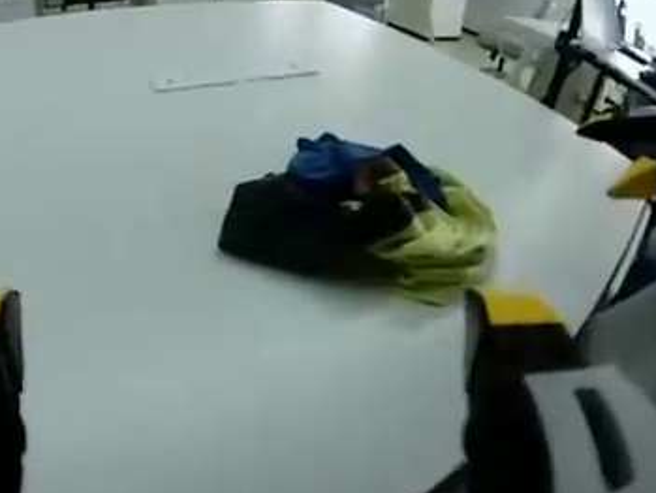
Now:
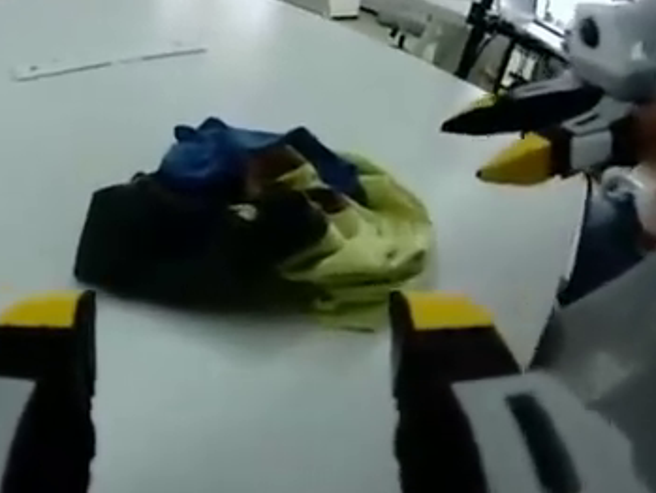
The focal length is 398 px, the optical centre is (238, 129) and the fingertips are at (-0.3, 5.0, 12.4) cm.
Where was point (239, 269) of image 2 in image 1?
[343, 247]
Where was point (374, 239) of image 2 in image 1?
[448, 234]
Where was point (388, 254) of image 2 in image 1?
[455, 244]
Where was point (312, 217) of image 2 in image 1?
[403, 212]
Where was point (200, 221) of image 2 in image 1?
[318, 210]
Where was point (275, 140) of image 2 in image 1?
[378, 153]
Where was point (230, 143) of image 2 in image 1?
[343, 154]
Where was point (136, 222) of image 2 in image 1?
[270, 209]
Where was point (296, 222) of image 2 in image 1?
[390, 215]
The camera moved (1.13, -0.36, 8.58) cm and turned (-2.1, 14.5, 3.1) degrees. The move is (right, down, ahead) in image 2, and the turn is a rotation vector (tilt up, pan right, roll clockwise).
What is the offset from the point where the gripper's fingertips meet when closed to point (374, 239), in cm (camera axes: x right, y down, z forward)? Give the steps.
In image 1: (448, 234)
Lens distortion: too large to triangulate
Depth by eye ≈ 23.6 cm
Right of the camera ≈ 8.7 cm
Down from the camera ≈ 7.0 cm
Offset = (right, down, depth) - fingertips = (8.7, 7.0, 23.6) - (-0.3, 5.0, 12.4) = (9.0, 2.0, 11.2) cm
Is that point where the fingertips would close? no
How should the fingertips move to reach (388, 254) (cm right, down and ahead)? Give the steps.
In image 1: (455, 244)
Lens distortion: too large to triangulate
Depth by eye ≈ 22.7 cm
Right of the camera ≈ 9.3 cm
Down from the camera ≈ 7.8 cm
Offset = (right, down, depth) - fingertips = (9.3, 7.8, 22.7) - (-0.3, 5.0, 12.4) = (9.6, 2.8, 10.3) cm
Is that point where the fingertips would close? no
